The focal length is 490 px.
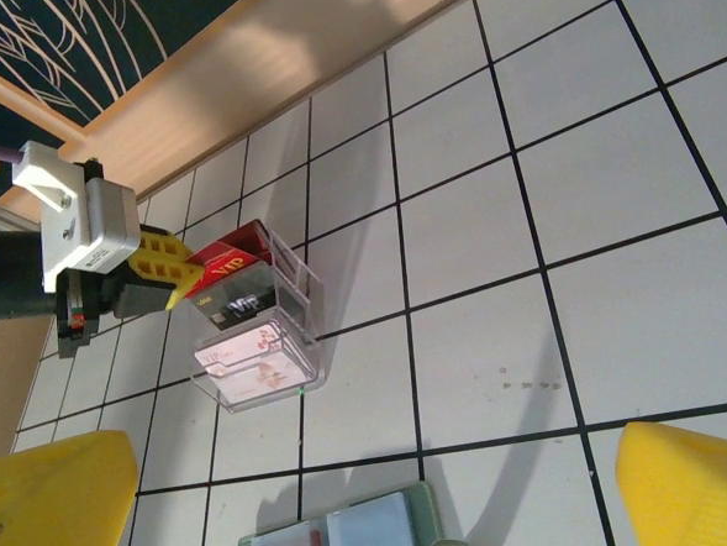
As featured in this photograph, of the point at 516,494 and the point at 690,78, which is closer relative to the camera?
the point at 516,494

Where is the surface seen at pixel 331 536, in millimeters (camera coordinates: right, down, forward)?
(-20, 168, 308)

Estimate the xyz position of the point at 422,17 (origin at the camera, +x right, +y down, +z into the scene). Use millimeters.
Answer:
(62, -265, 505)

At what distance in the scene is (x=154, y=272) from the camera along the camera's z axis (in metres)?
0.34

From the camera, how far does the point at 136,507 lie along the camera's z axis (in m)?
0.45

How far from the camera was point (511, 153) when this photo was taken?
1.186 feet

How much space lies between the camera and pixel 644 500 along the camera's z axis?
0.271 feet

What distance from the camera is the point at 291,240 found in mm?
470

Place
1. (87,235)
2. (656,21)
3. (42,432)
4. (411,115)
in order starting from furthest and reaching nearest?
(42,432) → (411,115) → (656,21) → (87,235)

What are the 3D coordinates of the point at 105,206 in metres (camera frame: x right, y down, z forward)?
(-0.143, -0.037, 0.268)

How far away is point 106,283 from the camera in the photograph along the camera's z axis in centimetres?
31.8

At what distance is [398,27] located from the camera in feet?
1.72

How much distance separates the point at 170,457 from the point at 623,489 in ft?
1.45

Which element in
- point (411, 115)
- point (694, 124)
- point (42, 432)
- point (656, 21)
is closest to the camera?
point (694, 124)

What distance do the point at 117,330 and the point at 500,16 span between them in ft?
1.79

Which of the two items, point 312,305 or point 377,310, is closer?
point 377,310

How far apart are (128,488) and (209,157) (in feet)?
2.02

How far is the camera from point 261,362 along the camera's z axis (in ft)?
1.24

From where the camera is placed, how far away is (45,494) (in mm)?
68

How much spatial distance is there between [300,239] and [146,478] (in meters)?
0.27

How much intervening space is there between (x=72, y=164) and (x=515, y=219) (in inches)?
10.92

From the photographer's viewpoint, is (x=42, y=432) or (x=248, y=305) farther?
(x=42, y=432)

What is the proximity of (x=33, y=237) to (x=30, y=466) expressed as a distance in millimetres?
292
